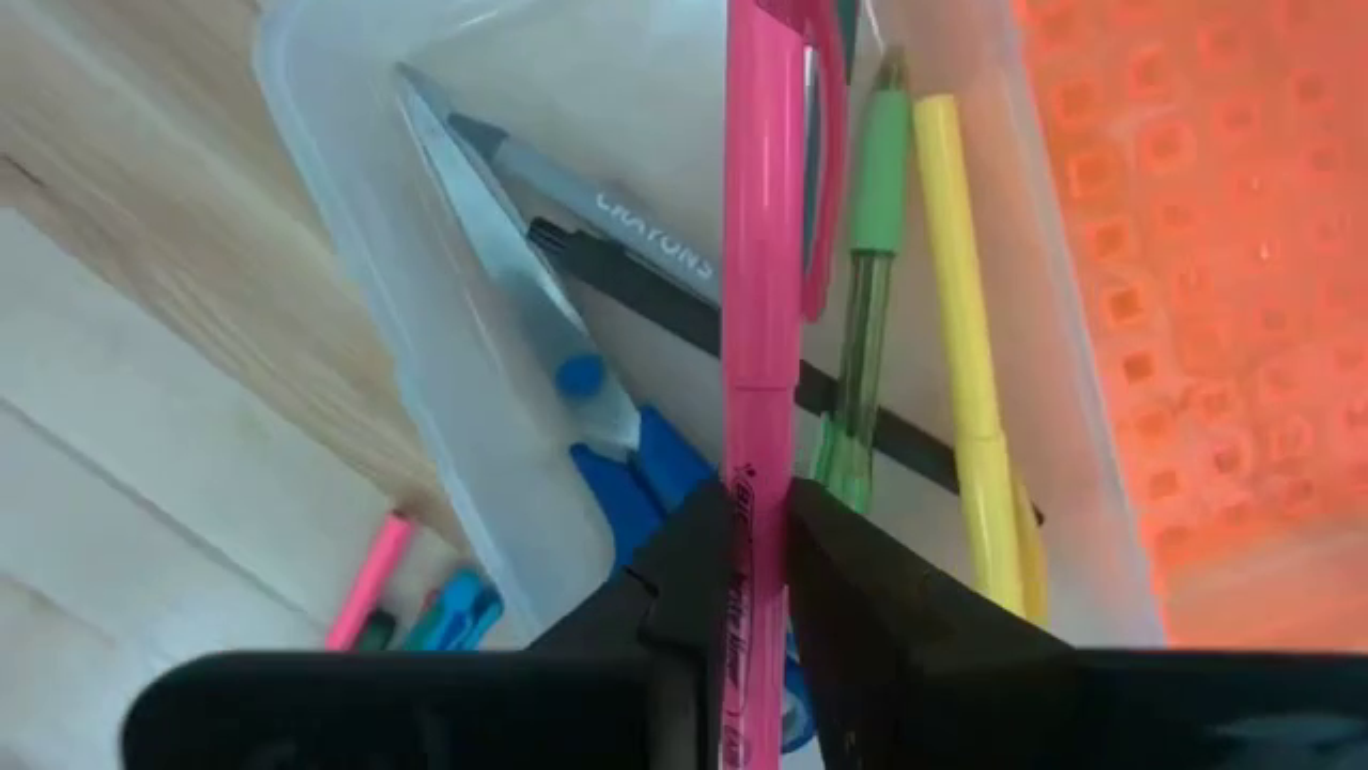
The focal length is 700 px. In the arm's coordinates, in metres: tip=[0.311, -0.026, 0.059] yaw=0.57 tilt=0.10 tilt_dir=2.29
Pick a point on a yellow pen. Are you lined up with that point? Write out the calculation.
Yellow pen: pixel (1005, 546)
Going straight down, the gripper lands at: (753, 507)
Gap right in the picture ≈ 0.062 m
Gap up in the picture ≈ -0.030 m
Picture right, in the arm's axes = (cos(yaw), sin(yaw)) = (cos(0.57), sin(0.57)) = (0.842, 0.540)
Picture up, in the arm's axes = (-sin(yaw), cos(yaw)) = (-0.540, 0.842)
Move = gap right × picture right + gap up × picture up = 0.062 × (0.842, 0.540) + (-0.030) × (-0.540, 0.842) = (0.068, 0.008) m
New position = tip + move = (0.311, -0.026) + (0.068, 0.008) = (0.379, -0.018) m
Distance to move = √(0.068² + 0.008²) = 0.068 m
Lined up (within 0.02 m)? 0.068 ≥ 0.02, so no
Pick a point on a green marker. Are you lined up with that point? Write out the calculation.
Green marker: pixel (885, 142)
Going straight down, the gripper lands at: (753, 507)
Gap right in the picture ≈ 0.031 m
Gap up in the picture ≈ 0.058 m
Picture right, in the arm's axes = (cos(yaw), sin(yaw)) = (cos(0.57), sin(0.57)) = (0.842, 0.540)
Picture up, in the arm's axes = (-sin(yaw), cos(yaw)) = (-0.540, 0.842)
Move = gap right × picture right + gap up × picture up = 0.031 × (0.842, 0.540) + 0.058 × (-0.540, 0.842) = (-0.005, 0.066) m
New position = tip + move = (0.311, -0.026) + (-0.005, 0.066) = (0.306, 0.040) m
Distance to move = √((-0.005)² + 0.066²) = 0.066 m
Lined up (within 0.02 m)? 0.066 ≥ 0.02, so no
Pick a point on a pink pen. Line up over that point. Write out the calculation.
Pink pen: pixel (772, 328)
Going straight down, the gripper lands at: (753, 507)
Gap right in the picture ≈ 0.001 m
Gap up in the picture ≈ 0.030 m
Picture right, in the arm's axes = (cos(yaw), sin(yaw)) = (cos(0.57), sin(0.57)) = (0.842, 0.540)
Picture up, in the arm's axes = (-sin(yaw), cos(yaw)) = (-0.540, 0.842)
Move = gap right × picture right + gap up × picture up = 0.001 × (0.842, 0.540) + 0.030 × (-0.540, 0.842) = (-0.015, 0.026) m
New position = tip + move = (0.311, -0.026) + (-0.015, 0.026) = (0.296, 0.000) m
Distance to move = √((-0.015)² + 0.026²) = 0.030 m
Lined up already (within 0.02 m)? 0.030 ≥ 0.02, so no
